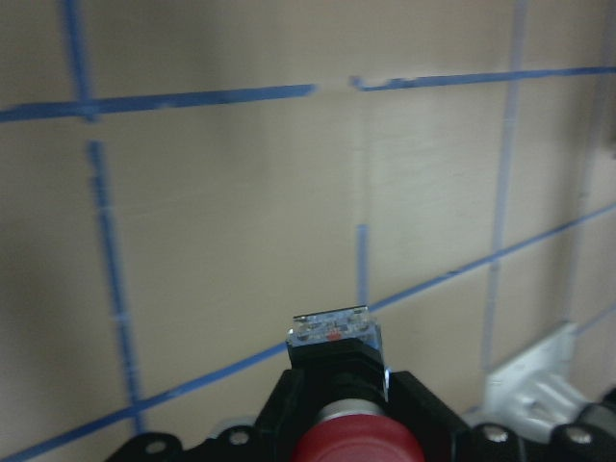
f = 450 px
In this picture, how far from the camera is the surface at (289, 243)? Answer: 39.5 cm, roughly.
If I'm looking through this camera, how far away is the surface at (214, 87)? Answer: Depth: 32.8 cm.
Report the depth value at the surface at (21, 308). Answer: Somewhere near 29.7 cm.
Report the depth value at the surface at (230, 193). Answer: It's 35.5 cm away.
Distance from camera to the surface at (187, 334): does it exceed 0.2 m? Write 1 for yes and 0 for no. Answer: 1
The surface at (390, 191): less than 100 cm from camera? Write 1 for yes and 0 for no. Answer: 1
